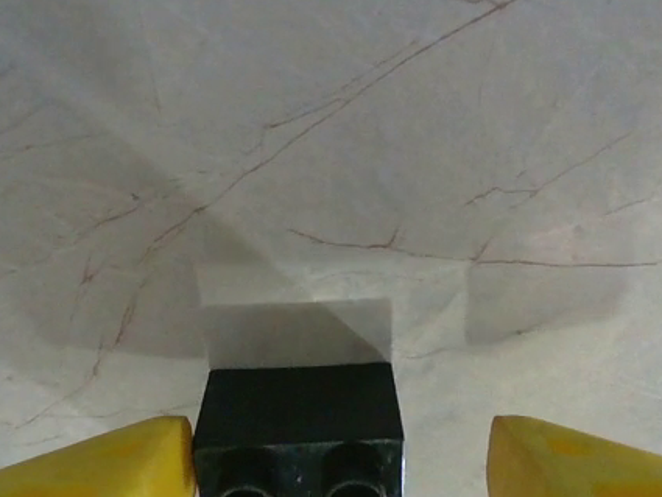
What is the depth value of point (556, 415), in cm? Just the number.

11.5

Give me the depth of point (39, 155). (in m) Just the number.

0.092

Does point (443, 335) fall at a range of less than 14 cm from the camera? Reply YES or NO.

YES

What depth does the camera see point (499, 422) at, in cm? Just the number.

9.0

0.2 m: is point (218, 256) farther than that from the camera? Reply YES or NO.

NO

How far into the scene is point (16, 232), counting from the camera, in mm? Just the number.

97

